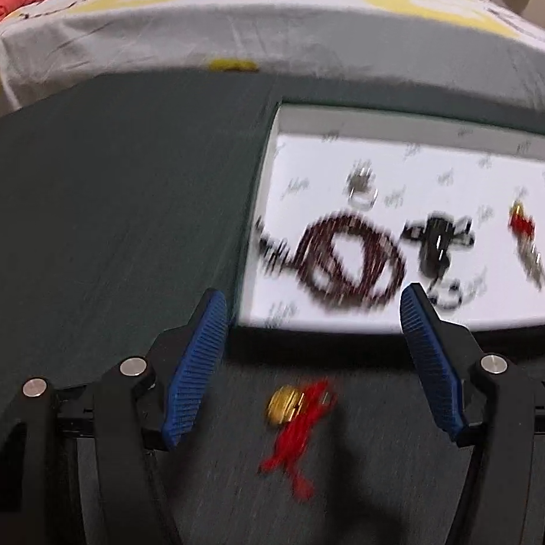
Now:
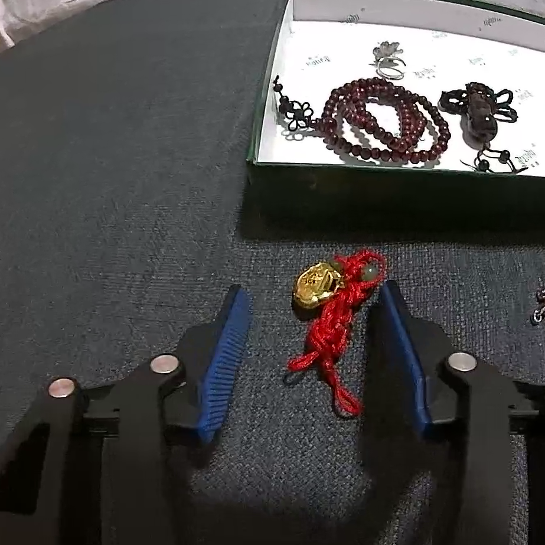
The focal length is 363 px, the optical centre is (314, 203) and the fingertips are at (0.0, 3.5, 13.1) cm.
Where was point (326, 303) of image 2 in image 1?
[291, 420]
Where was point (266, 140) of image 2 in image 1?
[248, 280]
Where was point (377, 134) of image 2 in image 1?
[341, 278]
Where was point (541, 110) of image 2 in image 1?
[500, 230]
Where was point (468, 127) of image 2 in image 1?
[425, 259]
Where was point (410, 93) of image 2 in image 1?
[376, 228]
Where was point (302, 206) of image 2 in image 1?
[274, 343]
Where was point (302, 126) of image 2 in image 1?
[278, 264]
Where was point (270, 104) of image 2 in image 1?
[253, 243]
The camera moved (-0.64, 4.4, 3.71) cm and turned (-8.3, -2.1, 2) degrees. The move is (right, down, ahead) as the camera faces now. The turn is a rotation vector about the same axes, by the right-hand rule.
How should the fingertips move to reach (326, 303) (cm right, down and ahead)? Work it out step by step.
Match in image 1: (291, 420)
Lens distortion: too large to triangulate
Depth by eye ≈ 12.1 cm
Right of the camera = (x - centre x) · depth / focal length = (326 - 314) · 12.1 / 363 = 0.4 cm
Down from the camera = (y - centre y) · depth / focal length = (303 - 203) · 12.1 / 363 = 3.3 cm
From the fingertips = (right, down, depth) - fingertips = (0.4, 3.3, 12.1) - (0.0, 3.5, 13.1) = (0.4, -0.2, -1.0) cm
Between the fingers? yes
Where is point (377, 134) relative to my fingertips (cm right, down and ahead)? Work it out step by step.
Match in image 1: (341, 278)
Lens distortion: small
Without the rotation = (341, 278) rotated by (8.3, 2.1, -2) degrees = (355, 223)
Parallax in y = 223 - 134 = 89 px
Pixels from centre = 223 - 203 = 20 px
Depth = (focal length · move down - pixels from centre · move ahead) / parallax = (363 · 4.4 - 20 · 3.71) / 89 = (1597.2 - 74.2) / 89 = 1523 / 89 = 17.1 cm
Right of the camera ≈ 3.1 cm
Down from the camera ≈ -3.4 cm
From the fingertips = (right, down, depth) - fingertips = (3.1, -3.4, 17.1) - (0.0, 3.5, 13.1) = (3.1, -6.9, 4.0) cm
Between the fingers? no
